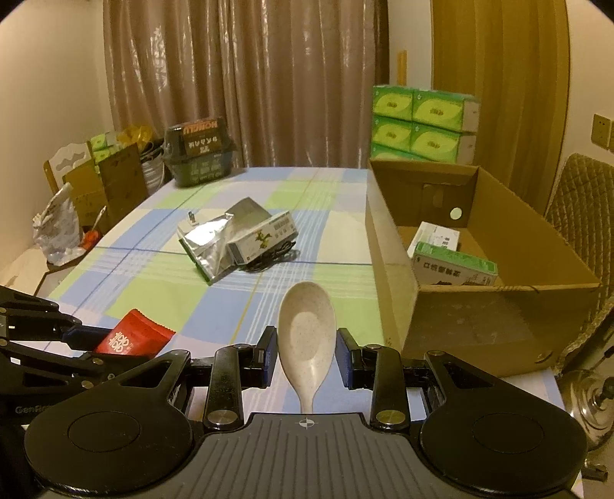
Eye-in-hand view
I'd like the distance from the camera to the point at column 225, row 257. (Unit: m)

Looks like 0.424 m.

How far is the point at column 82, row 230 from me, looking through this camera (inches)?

Depth: 40.6 in.

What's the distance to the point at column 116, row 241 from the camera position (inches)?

That's 20.8 in.

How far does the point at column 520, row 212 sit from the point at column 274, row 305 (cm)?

approx 36.6 cm

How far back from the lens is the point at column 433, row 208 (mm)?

484 mm or so.

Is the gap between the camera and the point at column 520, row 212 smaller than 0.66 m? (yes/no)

Yes.

